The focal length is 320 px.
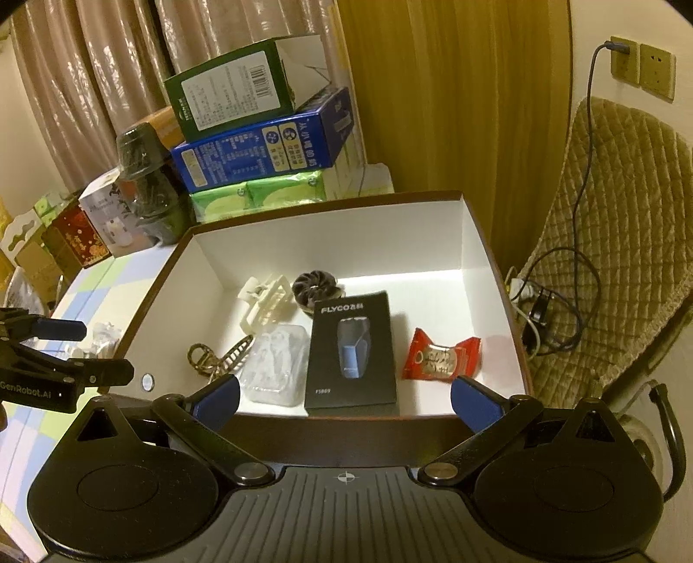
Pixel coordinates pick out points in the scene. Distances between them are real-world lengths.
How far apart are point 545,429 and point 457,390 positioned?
0.048 m

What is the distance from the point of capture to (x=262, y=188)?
1.545 feet

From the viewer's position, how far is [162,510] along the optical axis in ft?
0.133

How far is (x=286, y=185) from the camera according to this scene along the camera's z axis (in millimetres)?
459

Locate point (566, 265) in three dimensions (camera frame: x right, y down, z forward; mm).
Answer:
(469, -74, 569)

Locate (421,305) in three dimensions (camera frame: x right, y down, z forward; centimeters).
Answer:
(8.5, 0.6, 35.7)

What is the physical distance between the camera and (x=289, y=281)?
0.418 meters

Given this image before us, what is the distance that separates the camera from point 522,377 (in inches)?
6.55

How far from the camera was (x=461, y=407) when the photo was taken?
0.116 meters

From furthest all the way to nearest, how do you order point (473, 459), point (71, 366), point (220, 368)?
point (220, 368) → point (71, 366) → point (473, 459)

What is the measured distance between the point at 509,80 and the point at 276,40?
0.465m

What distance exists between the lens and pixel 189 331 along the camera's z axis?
1.153ft

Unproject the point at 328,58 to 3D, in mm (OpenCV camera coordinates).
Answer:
(-33, -477, 511)

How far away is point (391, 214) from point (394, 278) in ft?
0.288

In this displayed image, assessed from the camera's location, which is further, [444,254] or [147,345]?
[444,254]

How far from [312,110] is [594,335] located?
0.619 metres

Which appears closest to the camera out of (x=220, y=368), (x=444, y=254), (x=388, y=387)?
(x=388, y=387)

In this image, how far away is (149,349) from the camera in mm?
283

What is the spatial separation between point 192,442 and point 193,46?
5.295ft

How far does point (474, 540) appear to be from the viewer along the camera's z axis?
0.124 ft

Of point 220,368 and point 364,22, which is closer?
point 220,368

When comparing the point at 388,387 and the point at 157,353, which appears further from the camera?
the point at 157,353

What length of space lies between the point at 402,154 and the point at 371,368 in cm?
51.5
